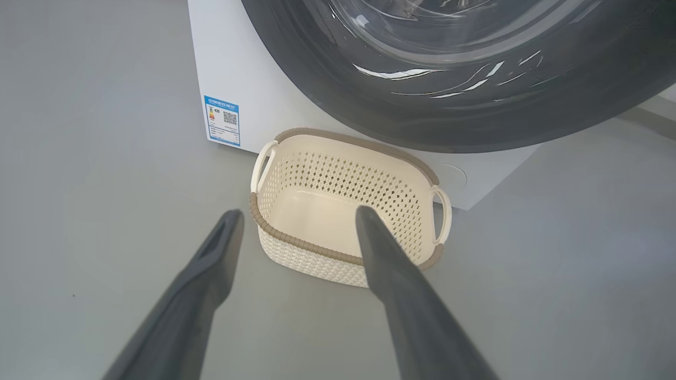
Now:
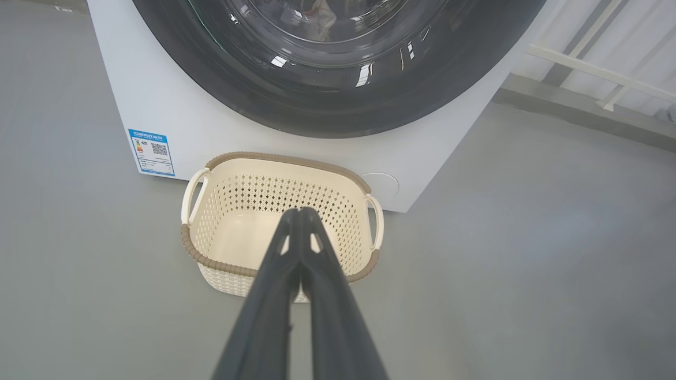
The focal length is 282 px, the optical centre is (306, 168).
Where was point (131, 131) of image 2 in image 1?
[206, 98]
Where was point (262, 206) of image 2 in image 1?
[320, 185]
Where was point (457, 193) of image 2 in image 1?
[526, 198]
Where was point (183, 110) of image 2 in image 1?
[258, 81]
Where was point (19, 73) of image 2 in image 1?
[105, 36]
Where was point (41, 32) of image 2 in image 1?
out of view
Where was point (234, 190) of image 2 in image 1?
[295, 166]
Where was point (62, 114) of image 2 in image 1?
[141, 78]
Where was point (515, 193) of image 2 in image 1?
[592, 206]
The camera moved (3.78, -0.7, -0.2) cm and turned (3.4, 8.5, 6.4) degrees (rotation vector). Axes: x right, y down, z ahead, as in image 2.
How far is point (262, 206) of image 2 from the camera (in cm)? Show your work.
Same point in image 1: (320, 185)
Lens distortion: small
Without the rotation = (320, 185) rotated by (-3.4, -8.5, -6.4) degrees = (281, 203)
Parallax in x = 281 - 262 = 19 px
Pixels from centre = 281 - 306 = -25 px
Depth = (focal length * move right - pixels from centre * move ahead) / parallax = (282 * 3.78 - (-25) * (-0.2)) / 19 = (1065.96 - 5) / 19 = 1060.96 / 19 = 55.8 cm
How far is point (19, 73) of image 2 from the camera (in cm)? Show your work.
Same point in image 1: (105, 36)
Lens distortion: too large to triangulate
Depth ~ 64.5 cm
